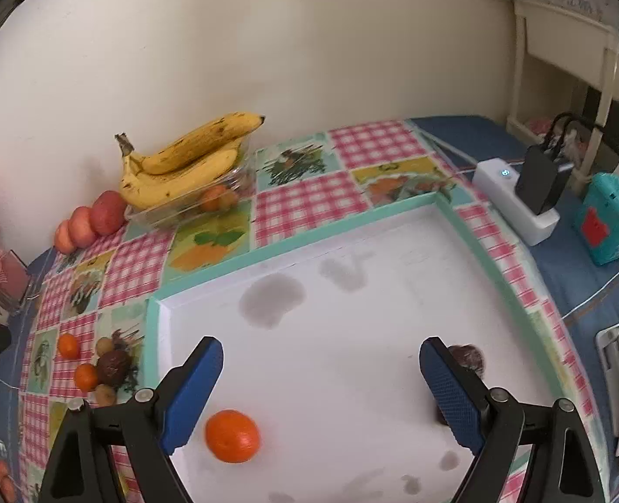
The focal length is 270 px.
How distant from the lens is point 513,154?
0.31m

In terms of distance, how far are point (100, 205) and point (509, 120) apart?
77.3 cm

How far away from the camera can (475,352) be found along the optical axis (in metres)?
0.14

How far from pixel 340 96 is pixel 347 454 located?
45.4 cm

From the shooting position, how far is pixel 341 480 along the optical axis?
0.13 metres

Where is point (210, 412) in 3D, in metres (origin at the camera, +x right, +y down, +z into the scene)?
(-0.080, 0.126, 0.173)

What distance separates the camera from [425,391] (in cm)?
15.4

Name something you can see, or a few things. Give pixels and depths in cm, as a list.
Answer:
- tangerine [233, 436]: 13.5 cm
- white tray [364, 316]: 19.9 cm
- black charger [534, 189]: 18.8 cm
- dark fruit [466, 355]: 13.6 cm

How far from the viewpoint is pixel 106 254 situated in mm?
346

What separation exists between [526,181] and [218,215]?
0.36m

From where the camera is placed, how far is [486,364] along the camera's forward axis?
0.15 m

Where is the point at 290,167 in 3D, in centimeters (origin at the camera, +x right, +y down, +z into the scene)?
(-2.7, -12.0, 36.7)

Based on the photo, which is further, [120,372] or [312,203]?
[312,203]

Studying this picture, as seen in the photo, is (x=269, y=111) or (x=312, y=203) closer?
(x=312, y=203)

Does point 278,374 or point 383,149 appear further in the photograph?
point 383,149

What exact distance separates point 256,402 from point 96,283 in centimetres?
31.6

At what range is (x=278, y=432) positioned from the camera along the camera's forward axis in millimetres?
157

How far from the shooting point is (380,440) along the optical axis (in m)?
0.14
